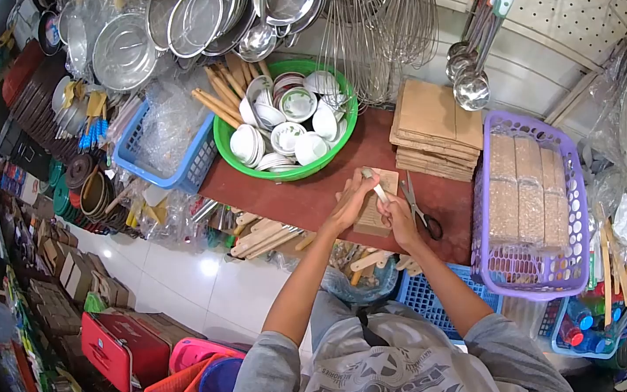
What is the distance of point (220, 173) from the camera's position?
71.7 centimetres

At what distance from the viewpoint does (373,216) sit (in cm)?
54.2

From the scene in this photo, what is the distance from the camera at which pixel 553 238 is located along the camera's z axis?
440 mm

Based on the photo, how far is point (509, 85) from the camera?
0.520m

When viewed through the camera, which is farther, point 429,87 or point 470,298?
point 429,87

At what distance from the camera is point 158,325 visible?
47.80 inches

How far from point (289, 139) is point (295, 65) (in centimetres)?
21.2

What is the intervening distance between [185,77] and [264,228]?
2.011 feet

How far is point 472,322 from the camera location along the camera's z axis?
1.218 ft

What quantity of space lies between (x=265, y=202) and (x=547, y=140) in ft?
2.588

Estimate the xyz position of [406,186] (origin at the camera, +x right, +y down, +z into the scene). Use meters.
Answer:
(0.230, -0.021, 0.641)

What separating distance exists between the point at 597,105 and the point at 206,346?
1615 mm

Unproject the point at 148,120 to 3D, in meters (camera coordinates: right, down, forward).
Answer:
(-0.495, -0.201, 0.659)

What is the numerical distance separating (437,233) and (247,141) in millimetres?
492

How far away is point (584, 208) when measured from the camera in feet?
1.333

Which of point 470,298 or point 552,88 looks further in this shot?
point 552,88

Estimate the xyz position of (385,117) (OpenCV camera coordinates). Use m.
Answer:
(0.200, -0.222, 0.718)

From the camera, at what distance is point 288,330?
39.4 cm

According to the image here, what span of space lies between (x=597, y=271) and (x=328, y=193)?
0.824 metres

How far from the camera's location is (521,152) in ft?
1.738
